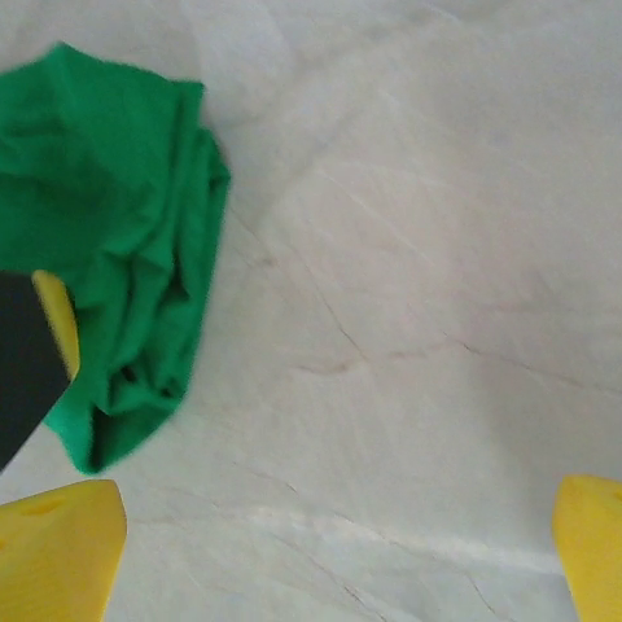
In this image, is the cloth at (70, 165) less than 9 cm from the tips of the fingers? No
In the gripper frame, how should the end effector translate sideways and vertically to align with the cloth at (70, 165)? Left by 10.5 cm and up by 3.6 cm
